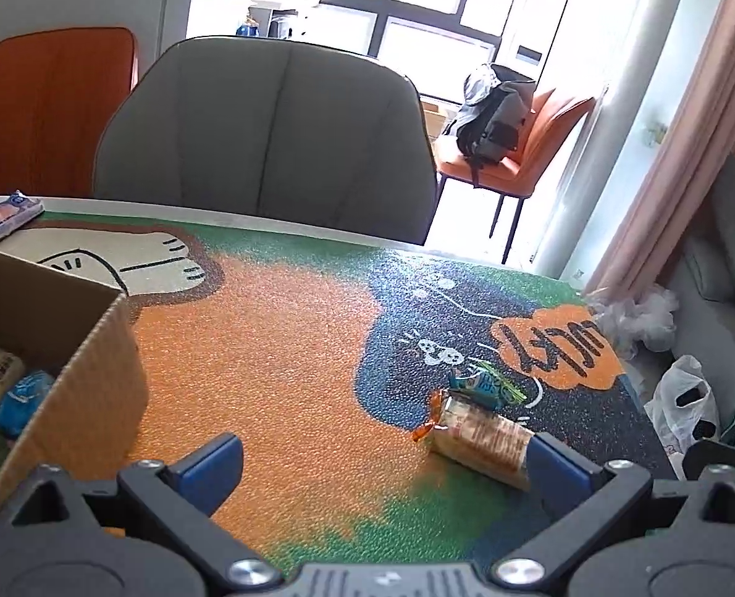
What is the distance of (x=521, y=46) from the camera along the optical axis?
257.4 centimetres

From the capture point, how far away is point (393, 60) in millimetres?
2766

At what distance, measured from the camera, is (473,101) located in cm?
169.5

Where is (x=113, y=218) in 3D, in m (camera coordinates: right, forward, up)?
(-0.268, 0.429, 0.088)

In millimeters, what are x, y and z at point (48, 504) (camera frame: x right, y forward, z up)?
(-69, 73, -42)

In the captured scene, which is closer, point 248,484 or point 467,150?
point 248,484

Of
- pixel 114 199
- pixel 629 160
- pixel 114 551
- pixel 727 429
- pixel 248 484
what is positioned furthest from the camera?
pixel 629 160

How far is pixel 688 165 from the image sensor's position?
1.36 m

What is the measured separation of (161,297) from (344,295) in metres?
0.16

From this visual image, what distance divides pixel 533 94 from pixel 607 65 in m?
0.34

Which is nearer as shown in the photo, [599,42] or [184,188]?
[184,188]

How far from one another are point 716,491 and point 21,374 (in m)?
0.33

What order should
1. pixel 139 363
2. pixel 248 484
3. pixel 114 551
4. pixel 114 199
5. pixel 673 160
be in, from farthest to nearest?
pixel 673 160, pixel 114 199, pixel 248 484, pixel 139 363, pixel 114 551

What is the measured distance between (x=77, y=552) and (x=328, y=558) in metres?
0.19

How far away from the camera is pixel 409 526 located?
0.24 m

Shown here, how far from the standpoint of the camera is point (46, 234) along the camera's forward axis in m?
0.38

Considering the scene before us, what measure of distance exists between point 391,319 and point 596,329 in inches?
9.23

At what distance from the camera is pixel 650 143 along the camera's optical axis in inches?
58.04

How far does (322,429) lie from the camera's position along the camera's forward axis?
28.9 centimetres

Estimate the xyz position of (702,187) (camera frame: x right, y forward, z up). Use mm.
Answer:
(1285, 1403, 461)

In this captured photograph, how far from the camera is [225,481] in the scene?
11.9 cm

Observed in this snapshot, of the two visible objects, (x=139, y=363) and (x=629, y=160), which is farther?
(x=629, y=160)

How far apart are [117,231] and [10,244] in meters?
0.12
